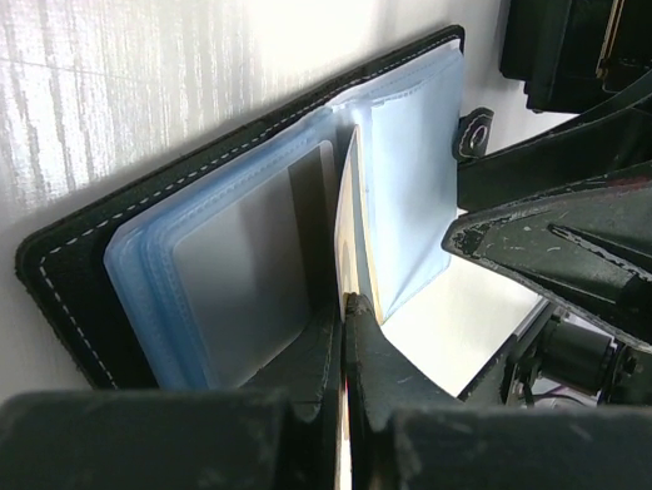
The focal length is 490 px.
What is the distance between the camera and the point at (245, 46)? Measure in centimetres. 10.8
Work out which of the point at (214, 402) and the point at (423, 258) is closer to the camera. point at (214, 402)
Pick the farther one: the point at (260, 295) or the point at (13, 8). point at (260, 295)
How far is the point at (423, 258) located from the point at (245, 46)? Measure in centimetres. 11.8
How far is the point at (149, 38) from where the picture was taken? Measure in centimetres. 9.1
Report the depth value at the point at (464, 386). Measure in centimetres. 35.9
